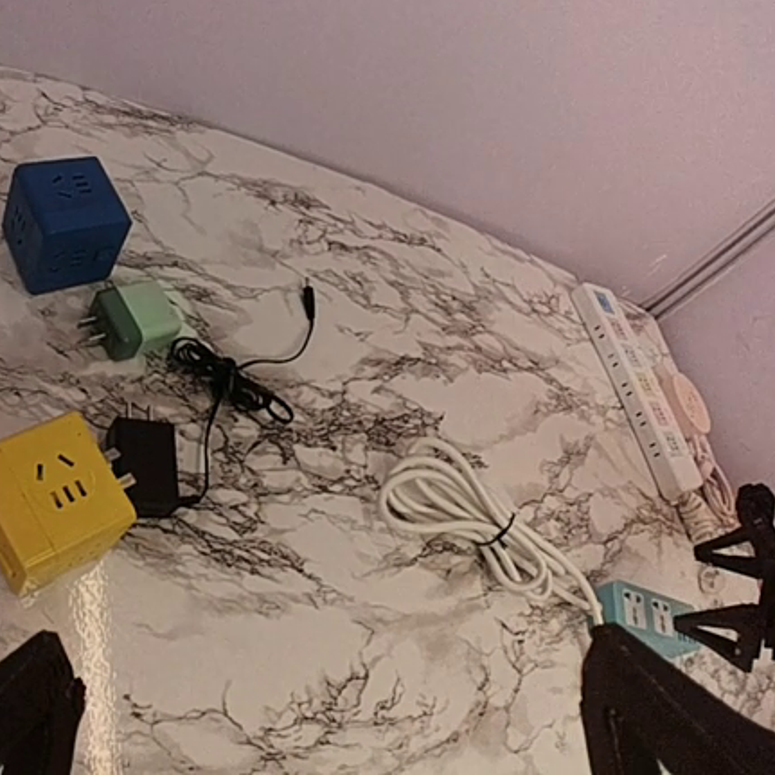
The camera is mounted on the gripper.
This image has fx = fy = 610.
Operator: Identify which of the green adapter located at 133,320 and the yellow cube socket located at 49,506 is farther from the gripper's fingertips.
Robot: green adapter
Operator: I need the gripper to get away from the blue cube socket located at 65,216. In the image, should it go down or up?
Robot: down
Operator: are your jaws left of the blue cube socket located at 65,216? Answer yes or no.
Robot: No
